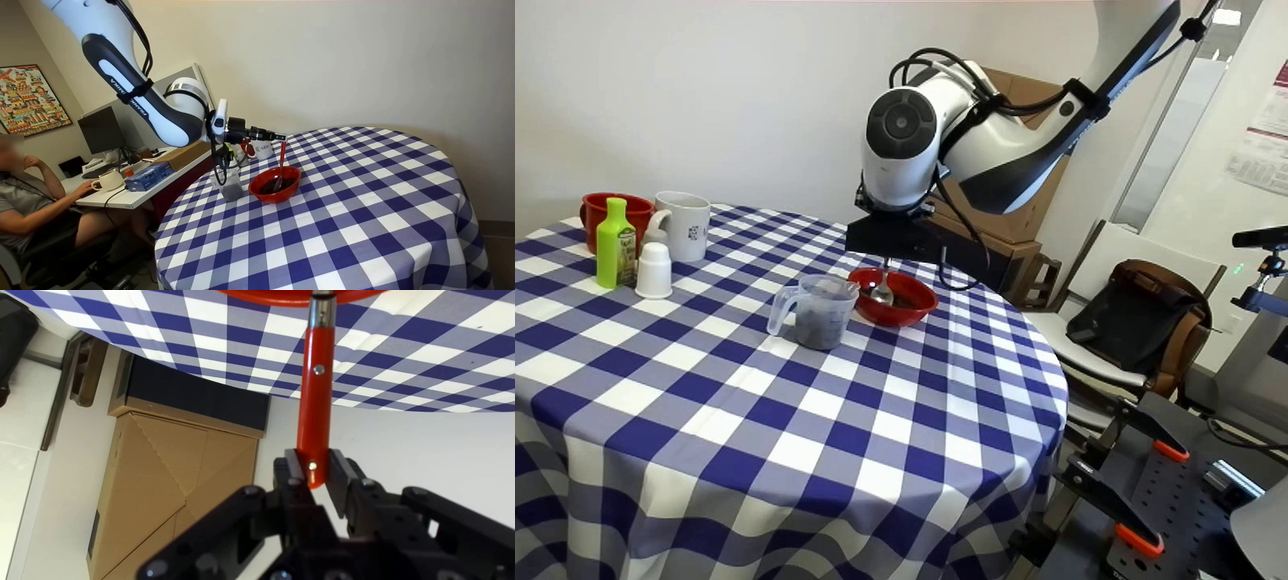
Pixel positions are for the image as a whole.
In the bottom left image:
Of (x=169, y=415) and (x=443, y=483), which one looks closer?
(x=443, y=483)

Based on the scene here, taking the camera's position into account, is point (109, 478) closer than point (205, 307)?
No

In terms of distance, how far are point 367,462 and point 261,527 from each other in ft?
2.436

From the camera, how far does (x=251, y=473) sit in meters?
1.222

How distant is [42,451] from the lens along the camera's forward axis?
1.063 metres

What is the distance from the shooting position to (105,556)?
941 mm

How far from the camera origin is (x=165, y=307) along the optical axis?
0.328 m

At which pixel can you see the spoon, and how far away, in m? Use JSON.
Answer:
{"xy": [315, 394], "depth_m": 0.151}

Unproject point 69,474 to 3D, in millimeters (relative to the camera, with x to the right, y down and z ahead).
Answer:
(-671, 142, 1059)

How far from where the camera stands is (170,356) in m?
0.471

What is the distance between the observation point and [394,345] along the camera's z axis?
34.2 centimetres

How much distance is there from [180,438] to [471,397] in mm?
849

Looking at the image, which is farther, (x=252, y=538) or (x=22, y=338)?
(x=22, y=338)

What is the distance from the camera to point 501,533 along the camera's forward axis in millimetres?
99

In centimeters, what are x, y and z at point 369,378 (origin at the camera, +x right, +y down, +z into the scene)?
(17.1, -8.5, 44.5)

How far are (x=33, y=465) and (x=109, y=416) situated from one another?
31.7 cm

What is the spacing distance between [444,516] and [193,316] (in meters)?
0.318

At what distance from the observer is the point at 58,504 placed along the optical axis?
104.3 cm
